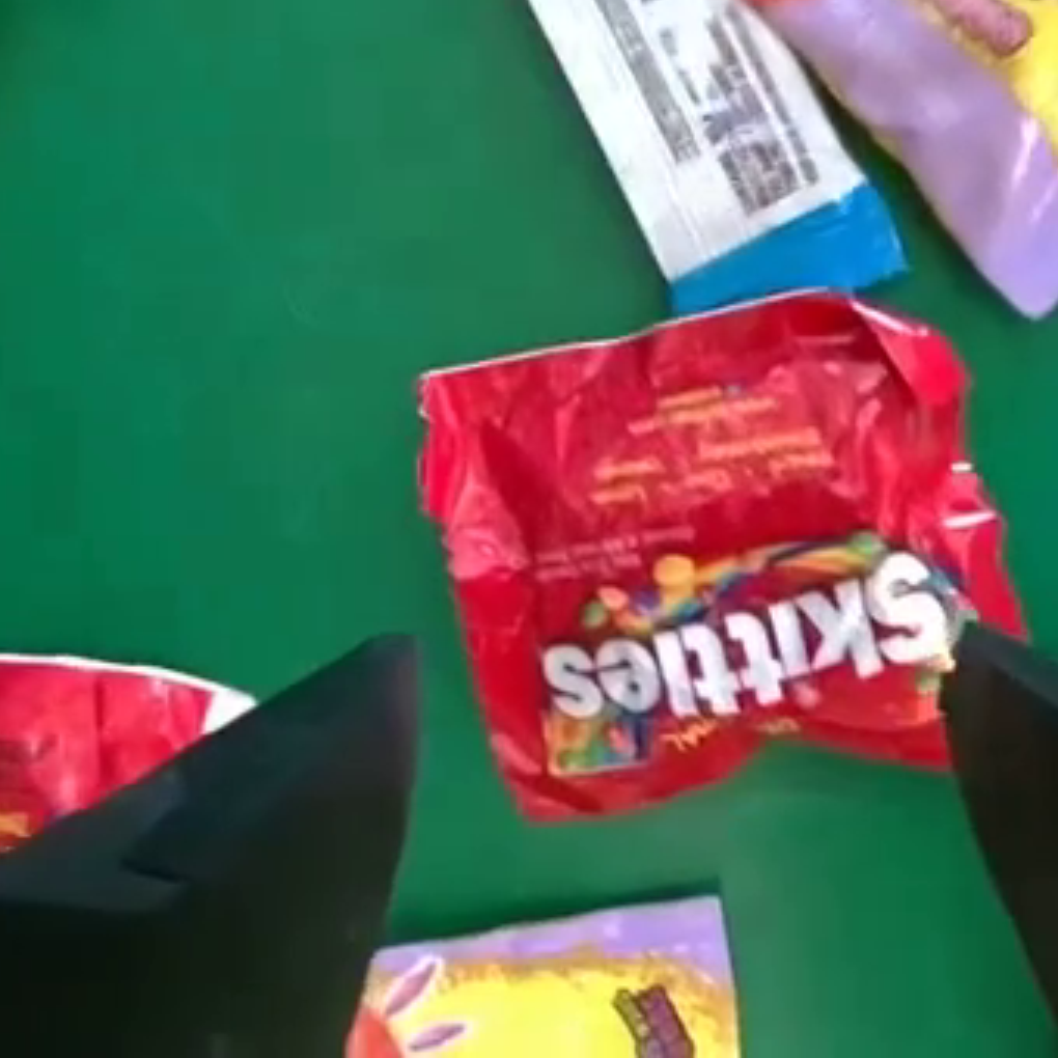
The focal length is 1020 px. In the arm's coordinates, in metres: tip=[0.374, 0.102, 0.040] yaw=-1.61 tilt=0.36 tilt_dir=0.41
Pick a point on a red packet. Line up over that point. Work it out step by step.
Red packet: pixel (707, 496)
Where the gripper would land: (711, 631)
Gap right in the picture ≈ -0.001 m
Gap up in the picture ≈ 0.019 m
Picture right, in the arm's axes = (cos(yaw), sin(yaw)) = (cos(-1.61), sin(-1.61)) = (-0.039, -0.999)
Picture up, in the arm's axes = (-sin(yaw), cos(yaw)) = (0.999, -0.039)
Move = gap right × picture right + gap up × picture up = -0.001 × (-0.039, -0.999) + 0.019 × (0.999, -0.039) = (0.019, 0.000) m
Goal = tip + move = (0.374, 0.102) + (0.019, 0.000) = (0.393, 0.102) m
Distance to move = √(0.019² + 0.000²) = 0.019 m
Already lined up (within 0.02 m)? 0.019 < 0.02, so yes
